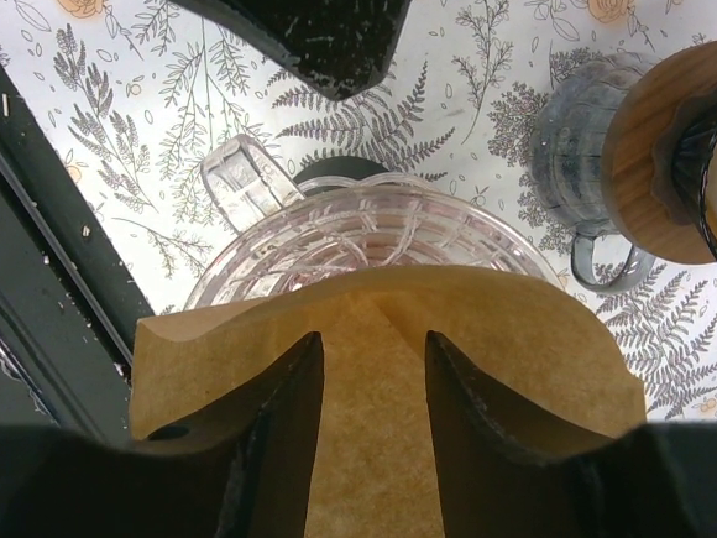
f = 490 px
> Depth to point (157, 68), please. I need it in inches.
11.5 inches
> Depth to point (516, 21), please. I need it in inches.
11.5 inches
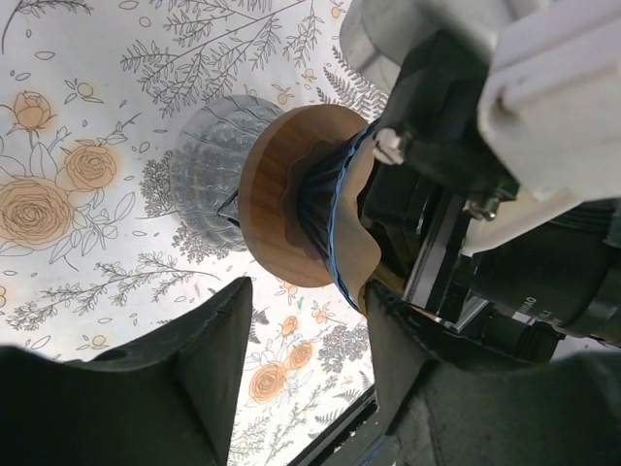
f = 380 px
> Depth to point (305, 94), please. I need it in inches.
12.2 inches
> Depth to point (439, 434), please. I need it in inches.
2.5 inches
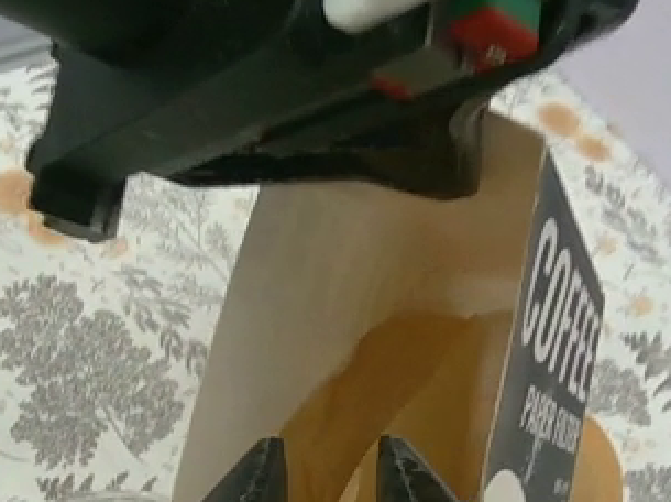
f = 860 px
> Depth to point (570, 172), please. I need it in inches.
28.9 inches
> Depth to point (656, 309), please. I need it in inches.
26.0 inches
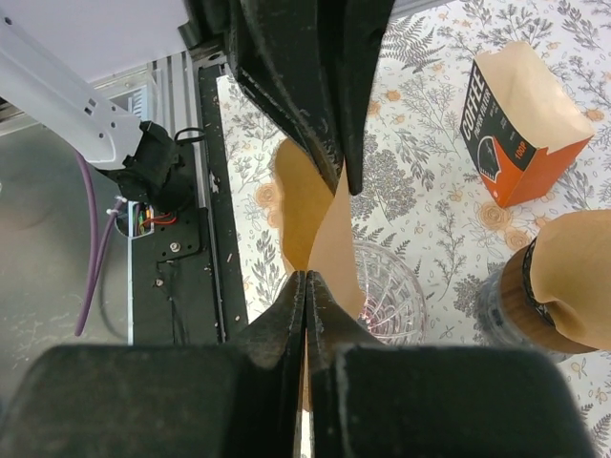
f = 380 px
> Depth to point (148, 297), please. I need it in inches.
20.4 inches
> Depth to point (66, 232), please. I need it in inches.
23.4 inches
